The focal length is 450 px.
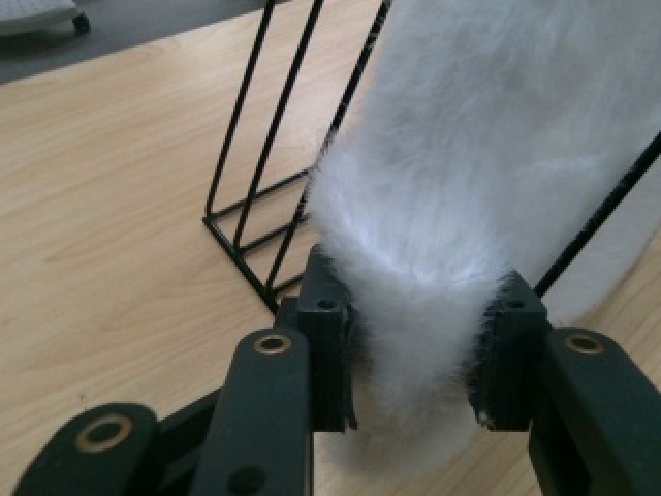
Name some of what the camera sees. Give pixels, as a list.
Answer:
- white fluffy cloth (432, 300)

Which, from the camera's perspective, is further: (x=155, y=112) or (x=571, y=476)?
(x=155, y=112)

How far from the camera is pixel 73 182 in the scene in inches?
10.56

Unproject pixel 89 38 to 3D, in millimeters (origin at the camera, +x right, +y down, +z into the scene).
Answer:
(-795, -696, 1519)

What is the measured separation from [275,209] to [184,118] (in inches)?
4.24

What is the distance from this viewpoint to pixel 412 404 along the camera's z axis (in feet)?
0.297

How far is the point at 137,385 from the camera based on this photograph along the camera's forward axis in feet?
0.634

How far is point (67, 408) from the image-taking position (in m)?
0.187

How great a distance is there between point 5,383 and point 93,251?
72mm

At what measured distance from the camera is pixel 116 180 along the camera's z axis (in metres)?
0.270

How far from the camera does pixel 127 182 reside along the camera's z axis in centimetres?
26.9

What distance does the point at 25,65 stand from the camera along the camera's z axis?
55.58 inches

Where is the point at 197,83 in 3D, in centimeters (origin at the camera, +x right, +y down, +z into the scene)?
(-9.8, -12.2, 33.7)

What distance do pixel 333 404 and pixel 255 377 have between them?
21 millimetres

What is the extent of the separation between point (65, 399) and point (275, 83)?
24.7cm

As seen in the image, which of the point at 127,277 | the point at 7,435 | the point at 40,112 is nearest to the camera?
the point at 7,435

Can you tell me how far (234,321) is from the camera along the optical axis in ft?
0.696

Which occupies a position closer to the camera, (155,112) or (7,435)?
(7,435)
